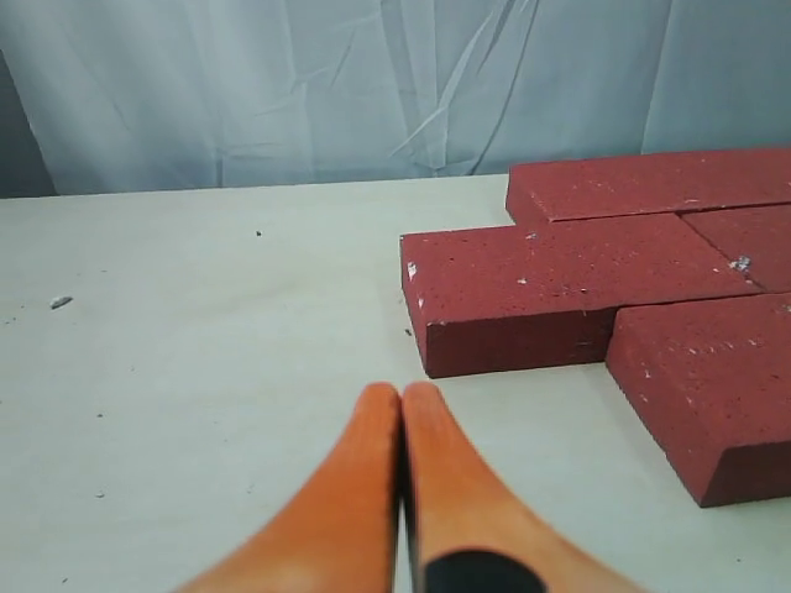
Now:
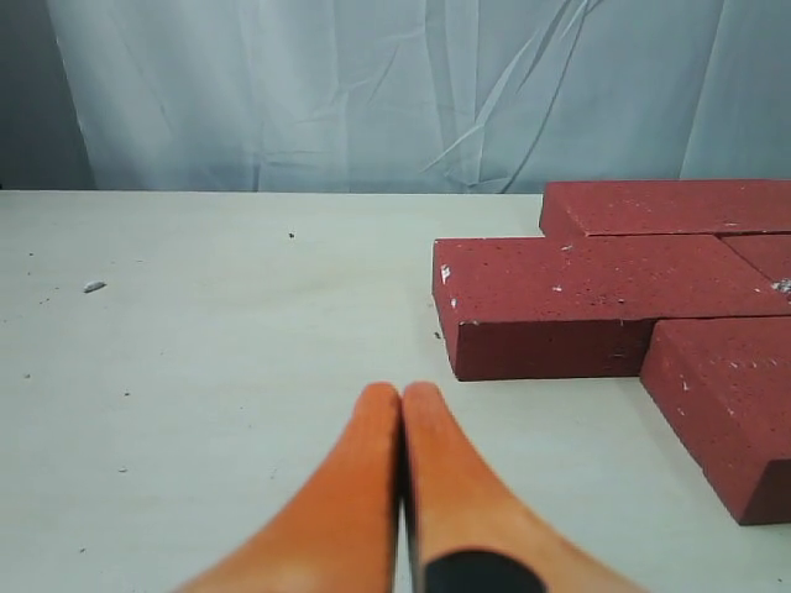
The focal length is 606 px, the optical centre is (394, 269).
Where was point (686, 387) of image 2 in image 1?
[648, 375]
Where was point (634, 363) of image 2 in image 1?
[599, 350]
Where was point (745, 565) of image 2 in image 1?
[707, 547]
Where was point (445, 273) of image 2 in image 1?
[412, 271]
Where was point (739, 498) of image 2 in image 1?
[699, 483]
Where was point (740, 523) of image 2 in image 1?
[701, 505]
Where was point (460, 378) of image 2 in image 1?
[431, 376]
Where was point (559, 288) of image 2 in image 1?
[523, 280]
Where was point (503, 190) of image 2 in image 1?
[471, 172]
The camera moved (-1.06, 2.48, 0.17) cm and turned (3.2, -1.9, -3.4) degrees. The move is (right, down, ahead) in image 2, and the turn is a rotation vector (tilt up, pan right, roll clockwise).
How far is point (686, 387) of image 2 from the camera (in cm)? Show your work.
In image 1: (648, 375)
Lens distortion: small
Corrected for the turn = (648, 375) rotated by (-3.2, 1.9, 3.4) degrees = (667, 428)
Disparity in y = 428 − 387 = 41 px
Pixels from centre = 428 − 269 = 159 px
Depth = (focal length × move down − pixels from centre × move ahead) / disparity = (606 × 2.48 − 159 × 0.17) / 41 = (1502.88 − 27.03) / 41 = 1475.85 / 41 = 36.0 cm
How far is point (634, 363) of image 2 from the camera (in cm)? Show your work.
In image 1: (599, 350)
Lens distortion: small
Corrected for the turn = (599, 350) rotated by (-3.2, 1.9, 3.4) degrees = (617, 399)
Disparity in y = 399 − 363 = 36 px
Pixels from centre = 399 − 269 = 130 px
Depth = (focal length × move down − pixels from centre × move ahead) / disparity = (606 × 2.48 − 130 × 0.17) / 36 = (1502.88 − 22.1) / 36 = 1480.78 / 36 = 41.1 cm
